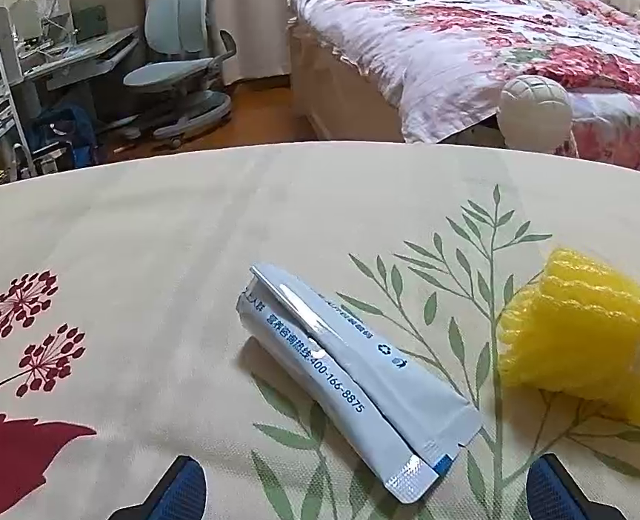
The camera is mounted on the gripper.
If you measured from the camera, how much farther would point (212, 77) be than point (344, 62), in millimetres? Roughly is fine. 1174mm
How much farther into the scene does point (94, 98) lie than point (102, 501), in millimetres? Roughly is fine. 2287mm
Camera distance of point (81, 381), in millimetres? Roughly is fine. 168mm
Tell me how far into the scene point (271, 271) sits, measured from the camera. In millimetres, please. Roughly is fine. 162mm
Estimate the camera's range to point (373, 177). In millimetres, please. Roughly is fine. 281mm
